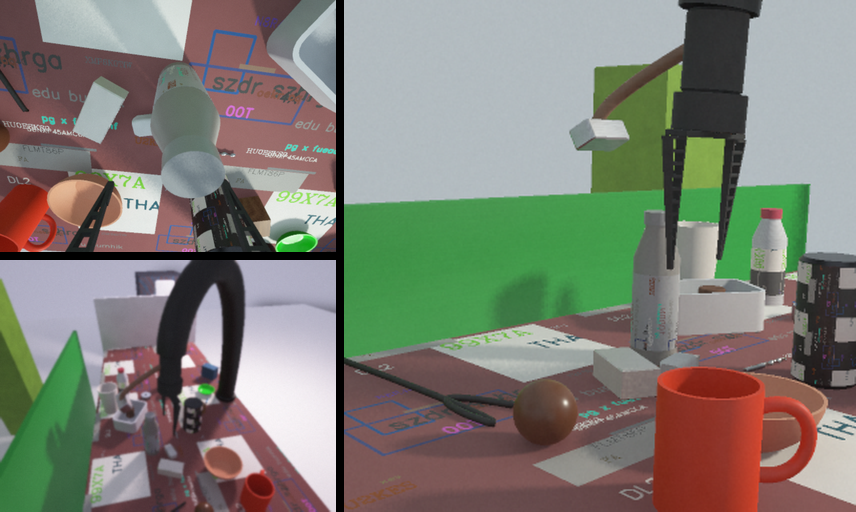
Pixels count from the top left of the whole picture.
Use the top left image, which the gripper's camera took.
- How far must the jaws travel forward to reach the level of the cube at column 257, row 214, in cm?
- 6.7 centimetres
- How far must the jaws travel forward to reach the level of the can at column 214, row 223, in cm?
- 1.2 centimetres
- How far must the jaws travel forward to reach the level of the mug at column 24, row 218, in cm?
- 5.3 centimetres
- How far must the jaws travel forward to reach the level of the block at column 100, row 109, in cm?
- 8.3 centimetres
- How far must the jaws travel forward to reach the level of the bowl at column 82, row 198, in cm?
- 9.8 centimetres
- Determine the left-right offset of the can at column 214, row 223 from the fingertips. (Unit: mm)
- 54 millimetres right
